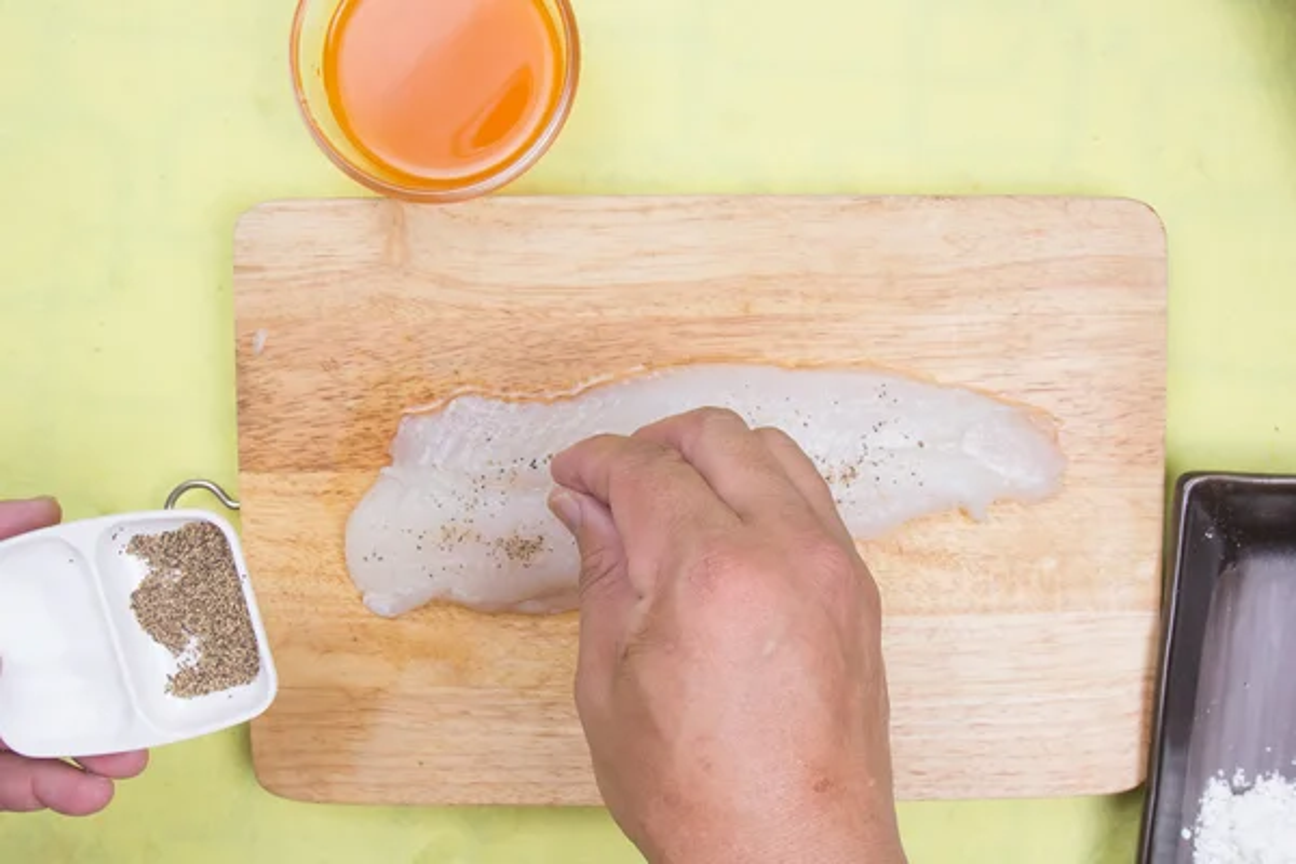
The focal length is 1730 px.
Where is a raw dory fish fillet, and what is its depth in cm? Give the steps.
Position in the image: (508, 482)
Edges: (353, 515), (1046, 417)
Size in the image = sqrt((1046 - 353)^2 + (515 - 417)^2) = 700 px
Real size: about 23.5 cm
Depth = focal length * real size / size in the image = 1730 * 23.5 / 700 = 58.1 cm
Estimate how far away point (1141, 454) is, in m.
0.586
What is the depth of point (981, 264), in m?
0.580
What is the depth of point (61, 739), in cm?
54.7
